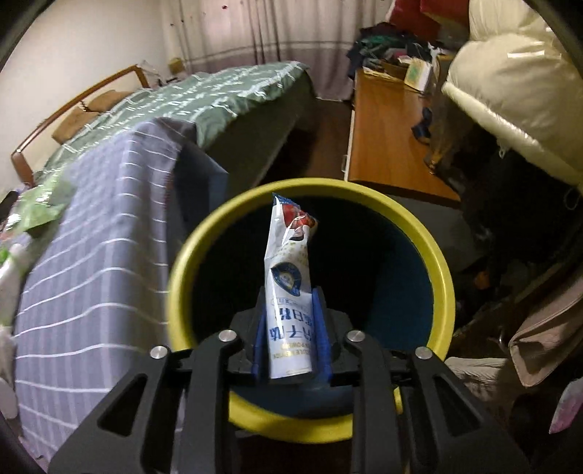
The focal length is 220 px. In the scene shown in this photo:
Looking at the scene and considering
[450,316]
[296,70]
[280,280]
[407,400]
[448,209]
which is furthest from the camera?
[296,70]

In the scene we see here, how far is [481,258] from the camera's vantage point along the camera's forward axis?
1.260 feet

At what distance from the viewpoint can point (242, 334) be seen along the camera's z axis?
79 mm

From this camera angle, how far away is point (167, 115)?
2.826 ft

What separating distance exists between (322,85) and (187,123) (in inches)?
99.25

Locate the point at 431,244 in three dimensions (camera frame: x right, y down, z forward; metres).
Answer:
(0.128, 0.005, 0.173)

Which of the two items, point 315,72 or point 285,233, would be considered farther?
point 315,72

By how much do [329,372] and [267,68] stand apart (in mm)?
1864

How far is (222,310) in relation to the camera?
0.22 m

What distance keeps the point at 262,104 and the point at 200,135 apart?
0.47 metres

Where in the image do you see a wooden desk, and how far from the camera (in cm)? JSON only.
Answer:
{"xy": [386, 138], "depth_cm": 53.9}

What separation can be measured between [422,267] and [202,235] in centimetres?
20.4

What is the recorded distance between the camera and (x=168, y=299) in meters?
0.15

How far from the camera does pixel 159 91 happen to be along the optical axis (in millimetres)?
1539

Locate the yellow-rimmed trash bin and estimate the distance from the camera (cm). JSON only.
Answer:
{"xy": [182, 262], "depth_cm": 17.5}

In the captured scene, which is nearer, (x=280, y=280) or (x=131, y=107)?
(x=280, y=280)

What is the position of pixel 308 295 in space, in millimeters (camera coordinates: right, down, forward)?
(9, 26, 101)

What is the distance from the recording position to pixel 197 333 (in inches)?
6.26

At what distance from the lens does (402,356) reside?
0.07 m
